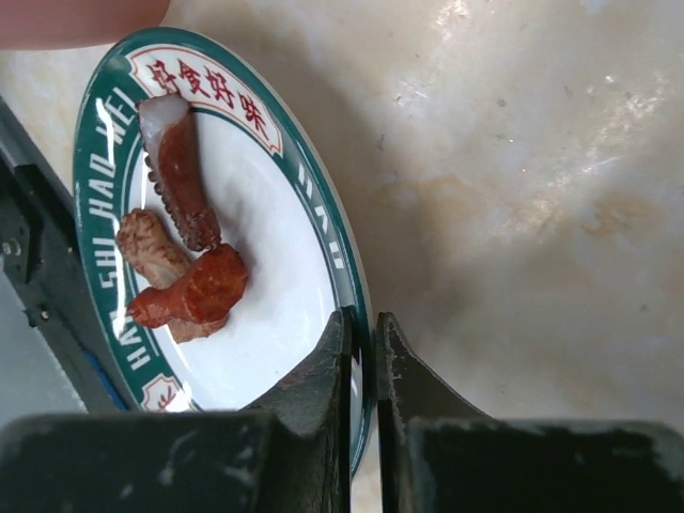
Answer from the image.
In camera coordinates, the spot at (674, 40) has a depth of 91 mm.
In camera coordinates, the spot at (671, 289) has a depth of 102 mm.
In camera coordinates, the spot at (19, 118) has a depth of 327 mm.
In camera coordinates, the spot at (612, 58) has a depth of 99 mm.
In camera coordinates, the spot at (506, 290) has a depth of 130 mm.
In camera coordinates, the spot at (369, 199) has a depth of 154 mm.
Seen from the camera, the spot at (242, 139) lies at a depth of 172 mm.
